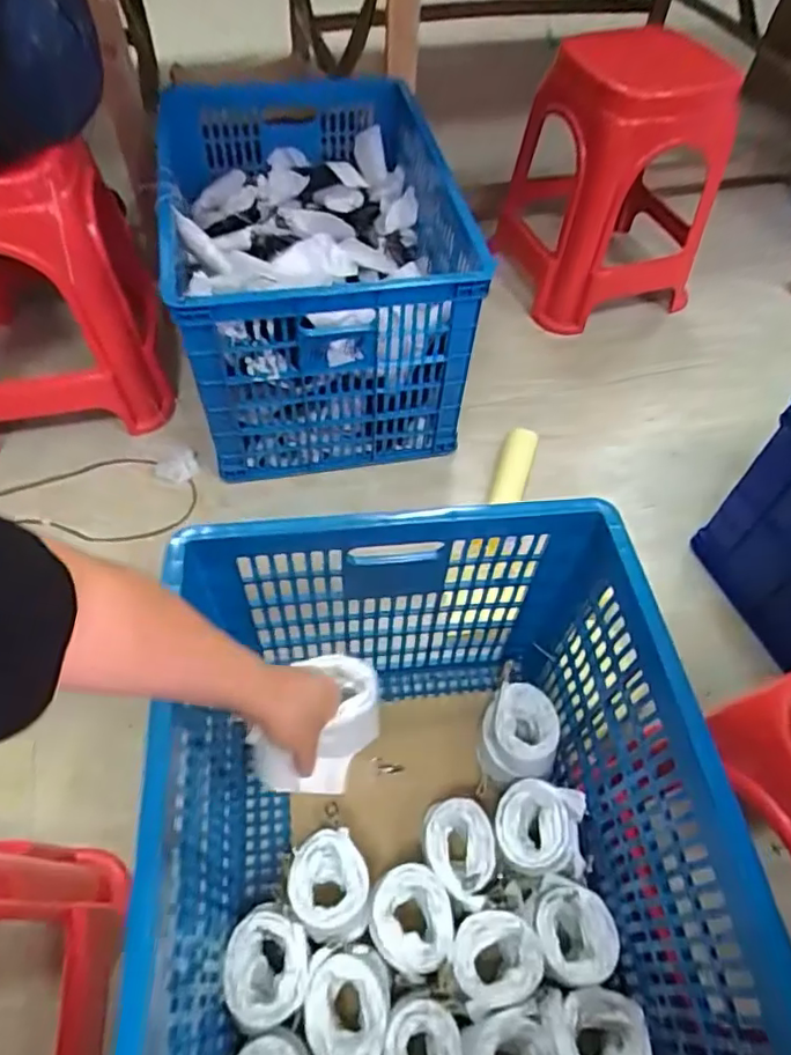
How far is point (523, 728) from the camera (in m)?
0.800
